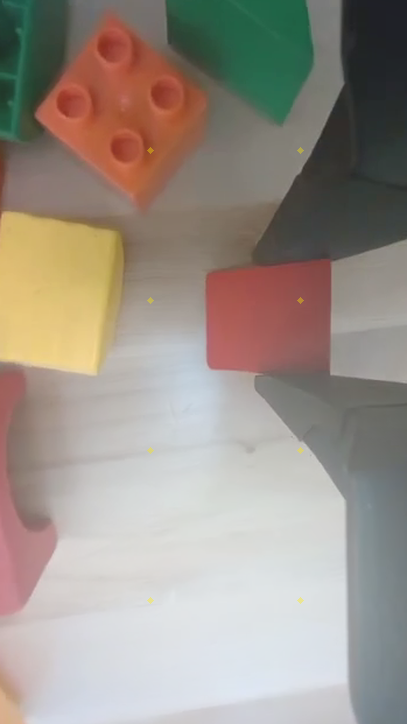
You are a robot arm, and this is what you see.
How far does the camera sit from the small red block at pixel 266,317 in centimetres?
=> 10.1 centimetres
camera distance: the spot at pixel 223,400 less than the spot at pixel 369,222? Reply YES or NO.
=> NO
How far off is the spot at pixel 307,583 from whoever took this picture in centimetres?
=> 13.4 centimetres
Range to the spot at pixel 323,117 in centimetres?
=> 11.4 centimetres
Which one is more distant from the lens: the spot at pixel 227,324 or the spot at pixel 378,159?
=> The spot at pixel 227,324
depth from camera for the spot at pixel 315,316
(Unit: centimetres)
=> 9.4 centimetres
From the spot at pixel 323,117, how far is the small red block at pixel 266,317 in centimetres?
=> 6.8 centimetres
